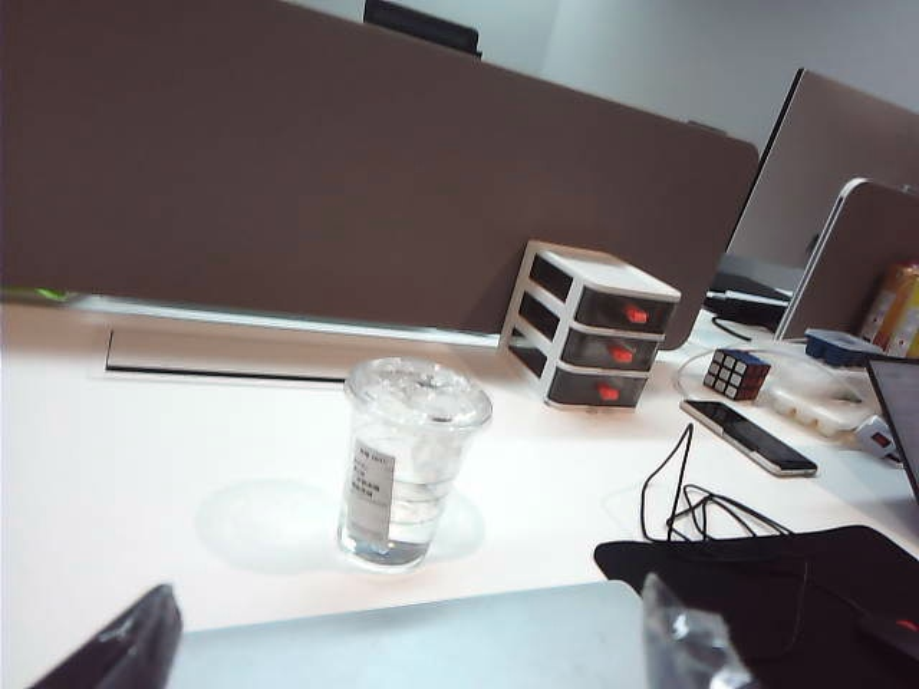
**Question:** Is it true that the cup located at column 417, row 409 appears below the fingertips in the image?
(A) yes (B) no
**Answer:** (B)

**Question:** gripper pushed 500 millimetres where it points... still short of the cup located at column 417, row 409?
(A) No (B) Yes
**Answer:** (A)

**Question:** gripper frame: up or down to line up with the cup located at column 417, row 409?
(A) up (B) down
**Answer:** (B)

